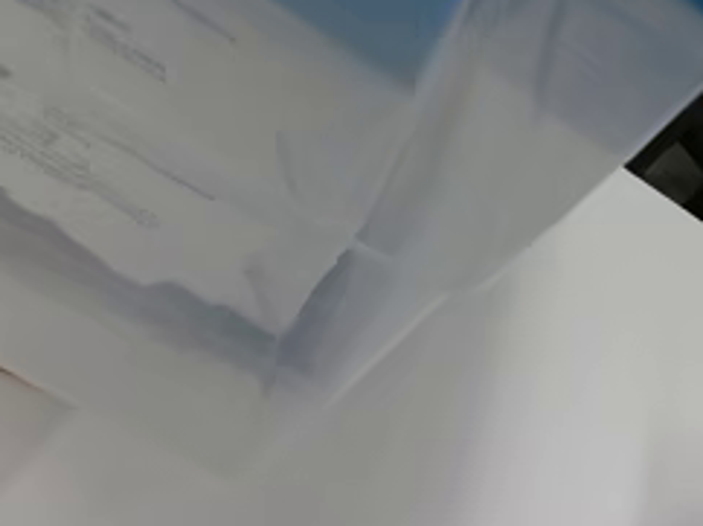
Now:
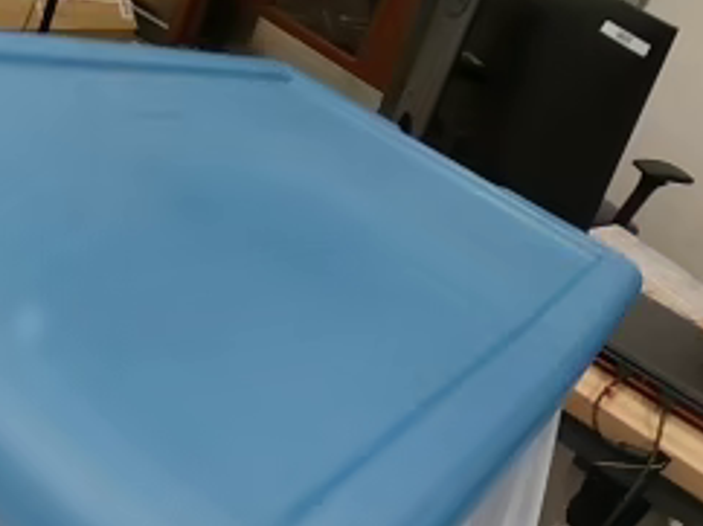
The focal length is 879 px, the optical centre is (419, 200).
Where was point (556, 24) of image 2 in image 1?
out of view
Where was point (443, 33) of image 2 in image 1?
out of view
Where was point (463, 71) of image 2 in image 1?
out of view
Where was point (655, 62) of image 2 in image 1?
out of view
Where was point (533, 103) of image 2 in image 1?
out of view
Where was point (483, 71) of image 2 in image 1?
out of view
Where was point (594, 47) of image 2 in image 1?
out of view
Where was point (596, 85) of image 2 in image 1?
out of view
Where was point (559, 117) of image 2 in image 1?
out of view
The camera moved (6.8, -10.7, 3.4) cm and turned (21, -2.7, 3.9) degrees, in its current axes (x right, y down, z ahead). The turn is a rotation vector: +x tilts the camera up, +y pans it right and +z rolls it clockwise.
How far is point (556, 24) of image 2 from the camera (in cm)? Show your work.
Match in image 1: out of view, so can't triangulate
Depth: about 94.5 cm
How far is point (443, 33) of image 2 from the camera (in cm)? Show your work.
Match in image 1: out of view, so can't triangulate
Depth: about 101.0 cm
